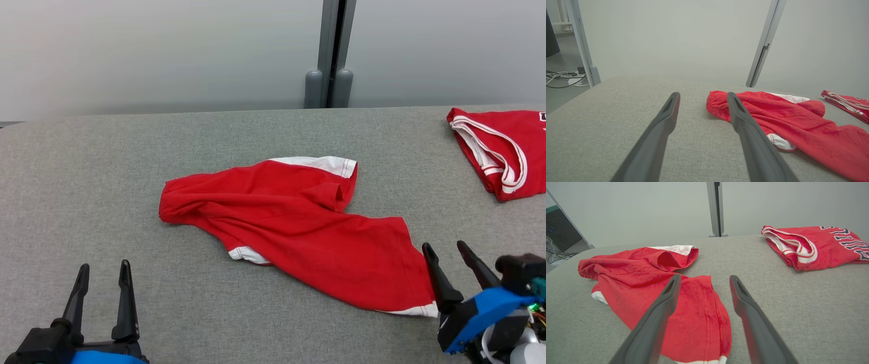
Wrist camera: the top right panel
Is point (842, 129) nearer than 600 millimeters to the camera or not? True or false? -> true
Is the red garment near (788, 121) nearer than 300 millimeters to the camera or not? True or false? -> true
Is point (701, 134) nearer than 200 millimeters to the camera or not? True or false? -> false
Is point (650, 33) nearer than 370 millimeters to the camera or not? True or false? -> false
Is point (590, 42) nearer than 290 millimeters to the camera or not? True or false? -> false
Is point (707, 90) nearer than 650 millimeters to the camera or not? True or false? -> true
